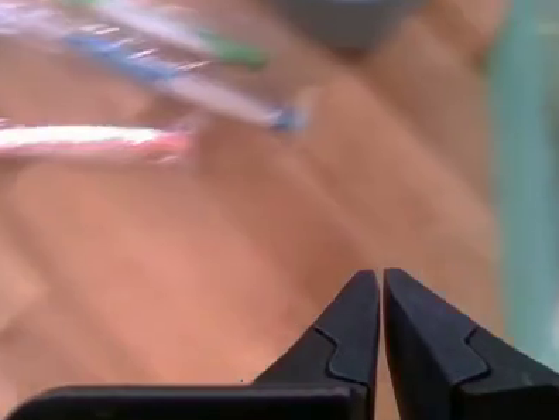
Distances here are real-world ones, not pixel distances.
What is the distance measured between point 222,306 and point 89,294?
0.208 feet

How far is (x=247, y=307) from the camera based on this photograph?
8.68 inches

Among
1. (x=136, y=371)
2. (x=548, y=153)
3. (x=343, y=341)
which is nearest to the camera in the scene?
(x=343, y=341)

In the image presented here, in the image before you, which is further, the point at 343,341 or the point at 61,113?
the point at 61,113

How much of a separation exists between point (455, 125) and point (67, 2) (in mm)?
195

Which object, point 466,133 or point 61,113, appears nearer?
point 466,133

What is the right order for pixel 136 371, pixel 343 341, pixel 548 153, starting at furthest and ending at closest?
pixel 136 371, pixel 548 153, pixel 343 341

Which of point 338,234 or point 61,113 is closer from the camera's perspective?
point 338,234

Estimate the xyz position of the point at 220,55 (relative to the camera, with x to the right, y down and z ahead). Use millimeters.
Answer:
(-27, -73, 223)

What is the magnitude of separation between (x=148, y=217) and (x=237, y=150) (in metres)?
0.053

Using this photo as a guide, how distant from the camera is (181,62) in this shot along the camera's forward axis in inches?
8.86

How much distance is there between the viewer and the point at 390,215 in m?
0.213

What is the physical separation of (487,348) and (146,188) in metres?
0.193

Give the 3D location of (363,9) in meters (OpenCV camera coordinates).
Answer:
(0.029, -0.068, 0.152)

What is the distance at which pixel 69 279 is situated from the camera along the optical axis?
0.233 meters

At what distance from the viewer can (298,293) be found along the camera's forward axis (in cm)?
21.7

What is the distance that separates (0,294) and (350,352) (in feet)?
0.733

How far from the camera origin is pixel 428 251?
210 mm

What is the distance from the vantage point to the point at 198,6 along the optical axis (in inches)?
9.09

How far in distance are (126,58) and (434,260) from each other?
0.574 ft

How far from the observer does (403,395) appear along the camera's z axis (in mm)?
84

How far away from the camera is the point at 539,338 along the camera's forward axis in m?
0.199

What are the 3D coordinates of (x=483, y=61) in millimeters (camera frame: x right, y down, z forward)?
(99, -72, 211)
